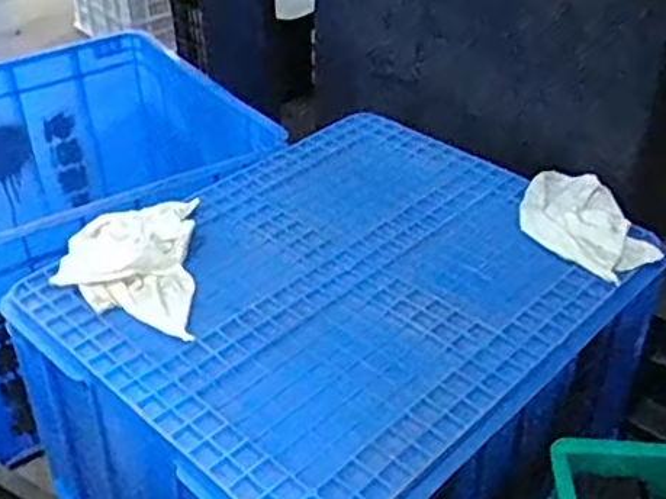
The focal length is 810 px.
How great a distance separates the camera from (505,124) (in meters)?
1.033

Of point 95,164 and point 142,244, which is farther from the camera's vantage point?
point 95,164

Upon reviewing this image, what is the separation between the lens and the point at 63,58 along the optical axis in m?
1.283

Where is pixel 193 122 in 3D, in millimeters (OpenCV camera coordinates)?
(-211, -192, 1228)

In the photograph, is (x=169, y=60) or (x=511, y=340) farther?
(x=169, y=60)

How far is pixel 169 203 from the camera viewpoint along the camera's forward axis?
894 mm

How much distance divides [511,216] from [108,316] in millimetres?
437

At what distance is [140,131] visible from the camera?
4.540 feet

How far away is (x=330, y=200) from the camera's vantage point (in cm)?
92.4

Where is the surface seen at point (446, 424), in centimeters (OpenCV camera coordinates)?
(9.2, 14.2, 66.2)

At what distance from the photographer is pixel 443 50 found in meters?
1.008

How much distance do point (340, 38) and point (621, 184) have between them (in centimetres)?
42.3

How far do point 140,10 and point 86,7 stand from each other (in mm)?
203

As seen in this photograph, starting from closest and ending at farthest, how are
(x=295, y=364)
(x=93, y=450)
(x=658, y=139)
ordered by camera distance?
(x=295, y=364) → (x=93, y=450) → (x=658, y=139)

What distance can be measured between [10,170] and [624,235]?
96.9 centimetres

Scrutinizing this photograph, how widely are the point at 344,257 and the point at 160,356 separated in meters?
0.223

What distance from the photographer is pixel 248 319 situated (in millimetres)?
775

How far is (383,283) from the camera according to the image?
813 mm

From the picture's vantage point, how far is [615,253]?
801mm

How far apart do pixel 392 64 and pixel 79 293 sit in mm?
522

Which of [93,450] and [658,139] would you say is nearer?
[93,450]

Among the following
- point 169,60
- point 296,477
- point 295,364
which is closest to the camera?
point 296,477

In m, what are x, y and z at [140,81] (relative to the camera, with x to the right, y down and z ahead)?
(-0.319, -0.277, 1.337)
